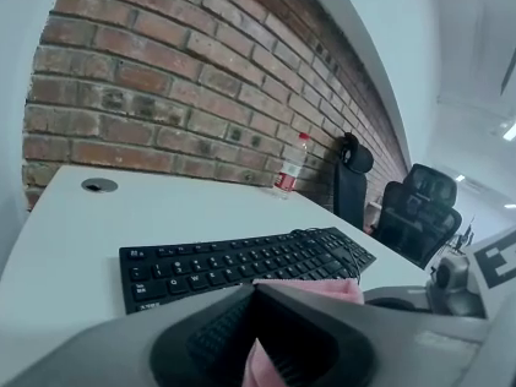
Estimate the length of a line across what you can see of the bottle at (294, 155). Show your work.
Physical span: about 21.1 cm
Opposite edges: (281, 196), (302, 133)
Span in the image = sqrt((302 - 281)^2 + (196 - 133)^2) = 66 px
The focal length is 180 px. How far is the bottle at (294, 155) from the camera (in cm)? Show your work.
Depth = focal length * physical span / span in the image = 180 * 21.1 / 66 = 57.5 cm
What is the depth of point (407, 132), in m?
1.237
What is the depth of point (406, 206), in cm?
95.8
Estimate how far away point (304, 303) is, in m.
0.080
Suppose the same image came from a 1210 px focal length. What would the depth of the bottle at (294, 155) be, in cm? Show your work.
Depth = focal length * physical span / span in the image = 1210 * 21.1 / 66 = 386.8 cm
